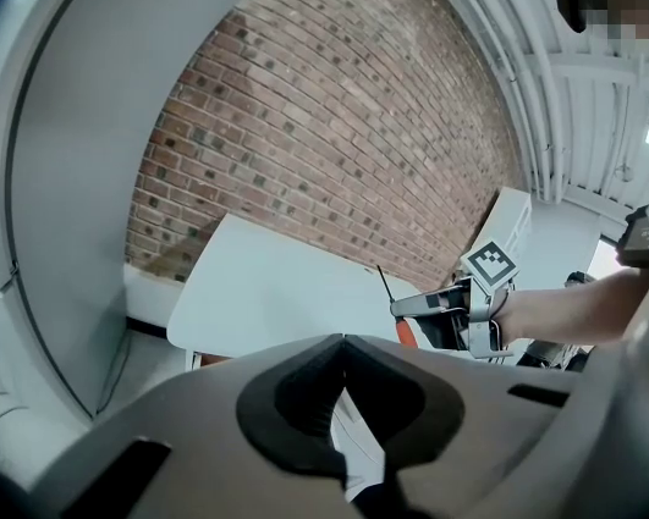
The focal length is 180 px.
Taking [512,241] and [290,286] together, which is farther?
[512,241]

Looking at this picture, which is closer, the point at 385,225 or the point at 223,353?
the point at 223,353

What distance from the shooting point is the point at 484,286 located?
0.187 metres

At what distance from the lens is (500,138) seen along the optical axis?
1.005 m

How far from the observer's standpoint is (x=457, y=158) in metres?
0.944

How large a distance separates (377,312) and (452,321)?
0.376 meters

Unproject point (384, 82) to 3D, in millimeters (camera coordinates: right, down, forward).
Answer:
(256, -817, 605)

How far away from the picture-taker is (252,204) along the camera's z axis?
71.8cm

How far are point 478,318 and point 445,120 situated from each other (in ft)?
3.955

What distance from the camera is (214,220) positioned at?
2.280 ft

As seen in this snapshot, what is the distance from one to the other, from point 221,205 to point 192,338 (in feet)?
1.977

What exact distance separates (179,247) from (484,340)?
0.981 metres

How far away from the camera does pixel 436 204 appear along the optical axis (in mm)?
1064

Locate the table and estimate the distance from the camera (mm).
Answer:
(273, 288), 435 mm

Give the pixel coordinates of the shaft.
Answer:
[384, 282]

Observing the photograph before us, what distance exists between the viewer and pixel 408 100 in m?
0.678

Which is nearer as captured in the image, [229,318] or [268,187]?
[229,318]

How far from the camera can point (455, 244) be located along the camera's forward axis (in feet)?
4.472

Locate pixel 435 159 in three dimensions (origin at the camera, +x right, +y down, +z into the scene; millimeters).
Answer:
(661, -602, 895)
